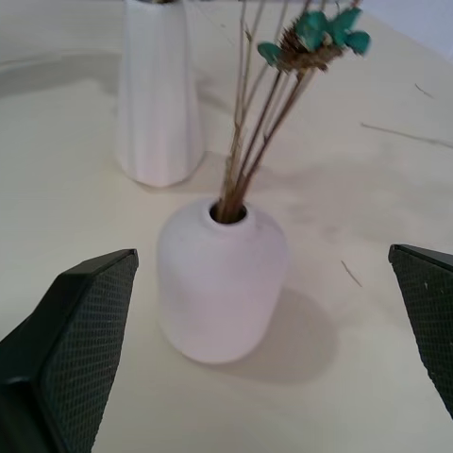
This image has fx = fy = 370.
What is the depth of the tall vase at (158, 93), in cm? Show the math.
Real span ≈ 6.1 cm
Edge pixels: (119, 93), (195, 93)
Apparent span = 195 - 119 = 76 px
Depth = focal length × real span / apparent span = 370 × 6.1 / 76 = 29.7 cm
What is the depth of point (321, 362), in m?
0.22
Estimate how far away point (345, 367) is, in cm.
21.8
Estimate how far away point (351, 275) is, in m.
0.27
